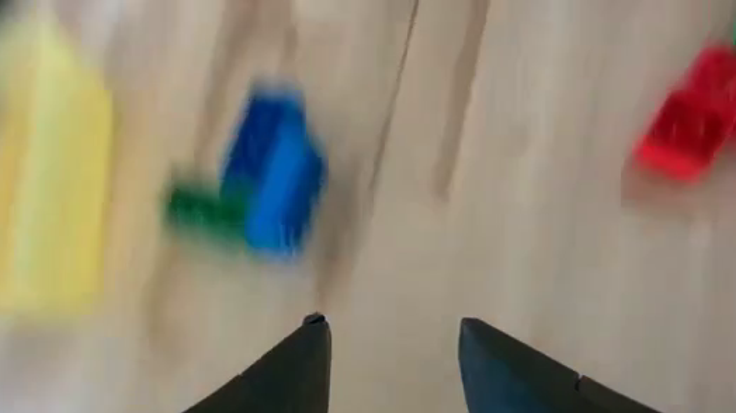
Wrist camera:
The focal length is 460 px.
In reality, the block @ x=683, y=141 is 3.1 centimetres wide.
